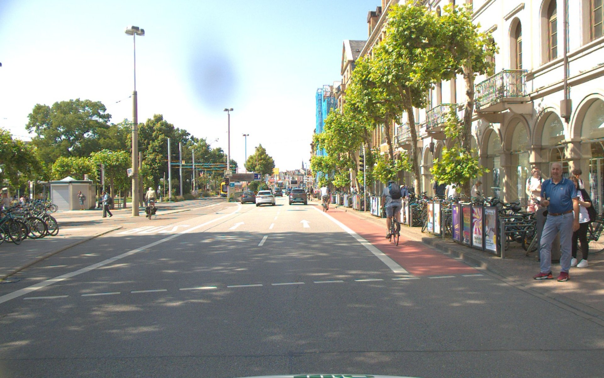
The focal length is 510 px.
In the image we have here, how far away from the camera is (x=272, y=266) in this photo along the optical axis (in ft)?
32.5

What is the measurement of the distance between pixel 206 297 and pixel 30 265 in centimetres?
568

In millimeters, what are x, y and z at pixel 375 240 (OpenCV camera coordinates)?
(1939, 1488, 14448)

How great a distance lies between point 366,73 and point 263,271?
14.8 meters

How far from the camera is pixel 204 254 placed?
467 inches

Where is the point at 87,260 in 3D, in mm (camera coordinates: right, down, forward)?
(-4837, 1570, 11197)

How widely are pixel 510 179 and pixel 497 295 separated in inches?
599

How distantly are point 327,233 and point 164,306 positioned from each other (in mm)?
10679

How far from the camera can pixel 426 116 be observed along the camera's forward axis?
94.3 feet

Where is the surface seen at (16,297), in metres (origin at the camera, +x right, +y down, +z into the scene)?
(-4.13, 1.50, 7.22)

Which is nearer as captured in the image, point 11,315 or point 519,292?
point 11,315

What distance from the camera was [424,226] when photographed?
59.5 feet

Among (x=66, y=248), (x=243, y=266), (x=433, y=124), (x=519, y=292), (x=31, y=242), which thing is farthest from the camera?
(x=433, y=124)

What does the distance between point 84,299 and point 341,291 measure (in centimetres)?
359

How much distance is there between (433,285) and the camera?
8.02 metres

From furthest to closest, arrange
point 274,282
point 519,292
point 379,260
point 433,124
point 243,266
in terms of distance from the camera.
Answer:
point 433,124 > point 379,260 > point 243,266 > point 274,282 > point 519,292

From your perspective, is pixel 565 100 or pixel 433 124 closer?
pixel 565 100

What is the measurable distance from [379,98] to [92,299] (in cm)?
1889

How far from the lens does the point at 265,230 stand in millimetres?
18399

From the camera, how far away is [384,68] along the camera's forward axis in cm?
1807

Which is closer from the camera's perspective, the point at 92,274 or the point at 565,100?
the point at 92,274

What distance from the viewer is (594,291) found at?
7.38m

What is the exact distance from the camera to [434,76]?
2137cm
